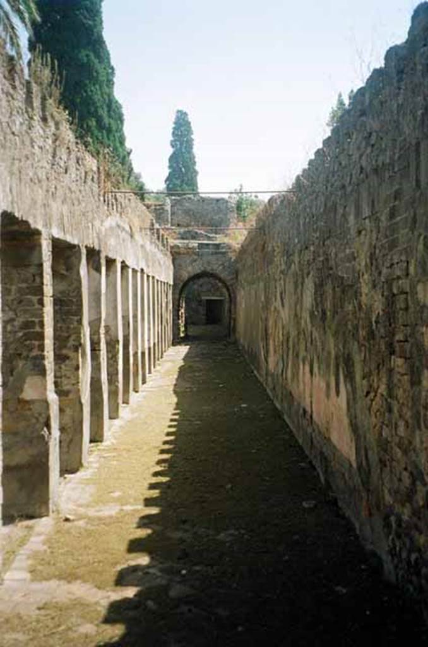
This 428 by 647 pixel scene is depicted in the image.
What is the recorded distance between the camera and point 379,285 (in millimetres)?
4555

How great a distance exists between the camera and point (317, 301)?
23.4ft

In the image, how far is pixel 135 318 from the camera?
1428 centimetres

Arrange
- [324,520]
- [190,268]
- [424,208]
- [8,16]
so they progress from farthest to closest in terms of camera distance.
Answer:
[190,268] → [8,16] → [324,520] → [424,208]

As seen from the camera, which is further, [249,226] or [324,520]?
[249,226]

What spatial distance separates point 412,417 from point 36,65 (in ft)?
15.5

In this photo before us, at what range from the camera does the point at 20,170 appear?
553cm

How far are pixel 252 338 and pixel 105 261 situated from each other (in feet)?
24.3

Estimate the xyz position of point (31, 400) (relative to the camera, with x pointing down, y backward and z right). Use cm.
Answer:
(72, -606, -169)

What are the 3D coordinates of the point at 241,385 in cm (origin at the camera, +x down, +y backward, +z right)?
(134, -1430, 60)

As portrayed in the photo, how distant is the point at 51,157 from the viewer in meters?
6.59

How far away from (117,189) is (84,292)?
3.53 metres

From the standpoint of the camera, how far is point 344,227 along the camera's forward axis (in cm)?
575

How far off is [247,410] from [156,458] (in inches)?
131

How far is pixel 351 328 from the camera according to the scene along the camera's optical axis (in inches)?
215

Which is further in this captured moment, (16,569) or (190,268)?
(190,268)

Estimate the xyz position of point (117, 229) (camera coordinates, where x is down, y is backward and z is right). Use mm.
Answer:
(-1544, -10789, -1585)

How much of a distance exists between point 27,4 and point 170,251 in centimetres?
1680

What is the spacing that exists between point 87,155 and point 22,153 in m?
2.83

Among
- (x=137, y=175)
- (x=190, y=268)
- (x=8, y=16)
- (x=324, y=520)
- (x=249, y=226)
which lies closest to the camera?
(x=324, y=520)

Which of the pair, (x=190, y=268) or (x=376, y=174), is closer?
(x=376, y=174)

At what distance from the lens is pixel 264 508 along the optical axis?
19.8 feet

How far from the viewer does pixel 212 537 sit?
5.36 m
